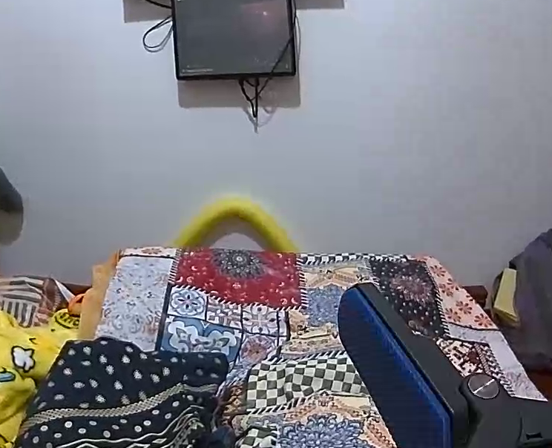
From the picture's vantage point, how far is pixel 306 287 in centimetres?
85.7

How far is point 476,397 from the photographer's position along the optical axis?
81 mm

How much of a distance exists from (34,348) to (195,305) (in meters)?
0.27

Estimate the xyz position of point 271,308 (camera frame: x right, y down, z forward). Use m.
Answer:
(-0.003, 0.147, 0.798)

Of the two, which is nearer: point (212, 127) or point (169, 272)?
point (169, 272)

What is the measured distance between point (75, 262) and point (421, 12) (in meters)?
1.55

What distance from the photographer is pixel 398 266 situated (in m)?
0.92

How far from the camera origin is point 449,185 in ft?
5.04

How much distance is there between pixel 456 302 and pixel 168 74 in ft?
3.70

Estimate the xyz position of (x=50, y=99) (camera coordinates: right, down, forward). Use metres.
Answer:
(-0.800, -0.443, 1.450)

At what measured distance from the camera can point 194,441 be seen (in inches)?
16.86

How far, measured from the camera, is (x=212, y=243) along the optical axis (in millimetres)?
1586

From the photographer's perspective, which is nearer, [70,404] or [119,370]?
[70,404]

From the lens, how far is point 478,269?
5.355 feet

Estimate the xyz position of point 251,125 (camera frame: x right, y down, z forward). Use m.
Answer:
(-0.075, -0.321, 1.482)

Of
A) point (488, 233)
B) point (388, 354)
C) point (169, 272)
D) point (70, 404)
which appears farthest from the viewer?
point (488, 233)

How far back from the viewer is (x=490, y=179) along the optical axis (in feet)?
5.02

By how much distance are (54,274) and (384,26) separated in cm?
152.8

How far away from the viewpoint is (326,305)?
0.81 metres

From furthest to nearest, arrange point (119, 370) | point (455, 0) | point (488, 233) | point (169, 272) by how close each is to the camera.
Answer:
point (488, 233) → point (455, 0) → point (169, 272) → point (119, 370)

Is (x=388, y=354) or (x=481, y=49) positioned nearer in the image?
(x=388, y=354)

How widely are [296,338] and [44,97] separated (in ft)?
4.24

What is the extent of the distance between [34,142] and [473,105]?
1.59 m
